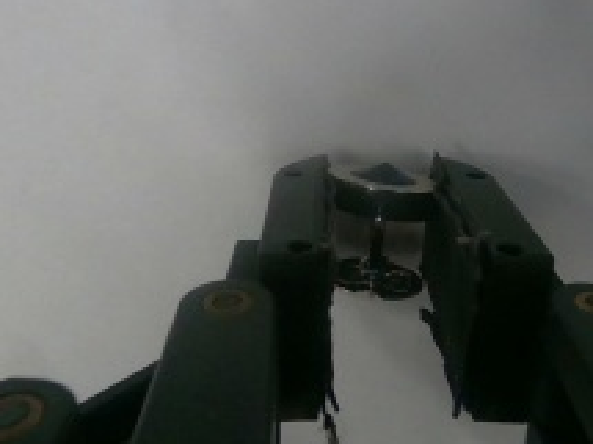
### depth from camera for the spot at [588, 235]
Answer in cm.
11.2

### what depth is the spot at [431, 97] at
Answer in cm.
10.4

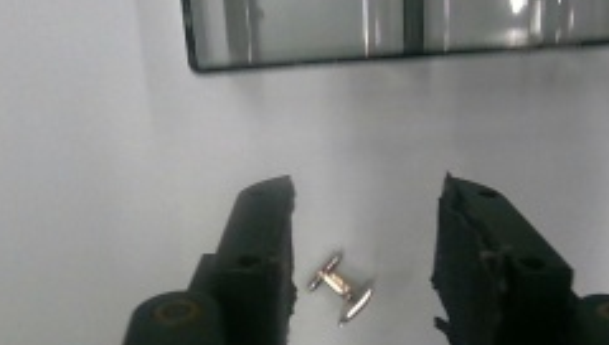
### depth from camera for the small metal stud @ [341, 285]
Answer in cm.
19.5

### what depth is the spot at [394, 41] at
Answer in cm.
17.9

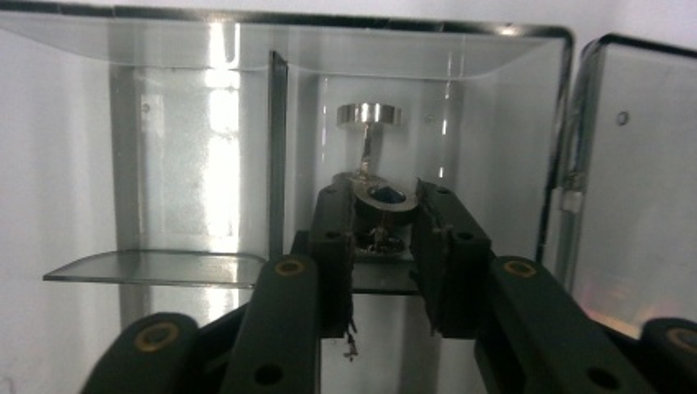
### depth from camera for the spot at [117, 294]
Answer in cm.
12.1

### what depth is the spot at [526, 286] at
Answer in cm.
6.5

